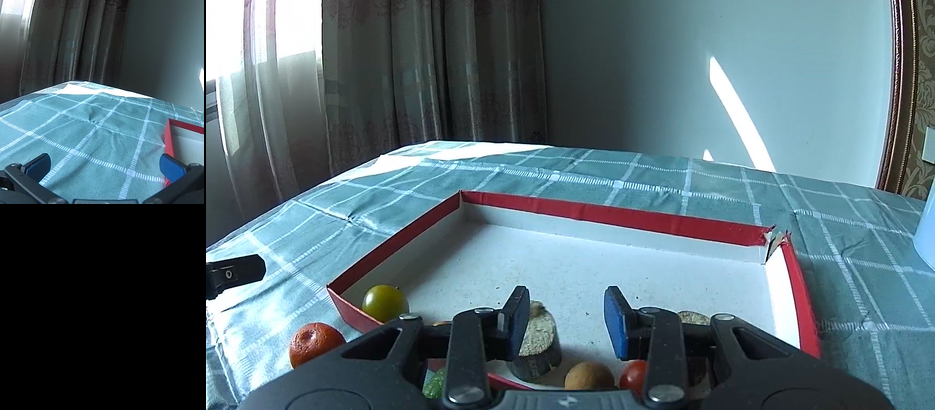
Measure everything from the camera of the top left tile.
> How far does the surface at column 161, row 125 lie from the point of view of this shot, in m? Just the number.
0.395
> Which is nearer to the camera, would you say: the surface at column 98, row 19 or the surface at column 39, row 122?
surface at column 39, row 122
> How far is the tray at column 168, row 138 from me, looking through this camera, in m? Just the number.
0.272
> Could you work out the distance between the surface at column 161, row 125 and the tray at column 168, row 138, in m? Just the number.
0.128
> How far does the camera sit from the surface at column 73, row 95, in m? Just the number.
0.509
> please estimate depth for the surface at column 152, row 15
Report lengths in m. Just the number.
1.136
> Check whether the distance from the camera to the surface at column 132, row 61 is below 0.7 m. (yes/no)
No
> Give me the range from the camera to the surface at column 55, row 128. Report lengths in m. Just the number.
0.296
